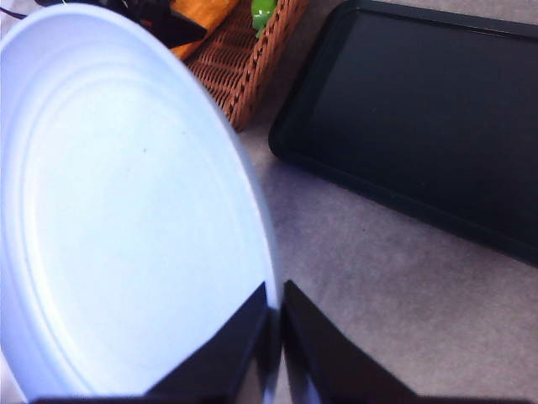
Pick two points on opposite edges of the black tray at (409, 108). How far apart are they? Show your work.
Actual size ~ 16.3 cm
Edges: (399, 209), (475, 17)
Size in the image = sqrt((475 - 399)**2 + (209 - 17)**2) = 206 px
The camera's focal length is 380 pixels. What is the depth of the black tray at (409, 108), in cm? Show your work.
Distance = focal length * actual size / size in the image = 380 * 16.3 / 206 = 30.1 cm
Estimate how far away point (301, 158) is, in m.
0.33
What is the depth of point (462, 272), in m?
0.26
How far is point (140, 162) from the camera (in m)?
0.16
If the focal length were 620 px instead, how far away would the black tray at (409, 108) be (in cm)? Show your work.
Distance = focal length * actual size / size in the image = 620 * 16.3 / 206 = 49.1 cm
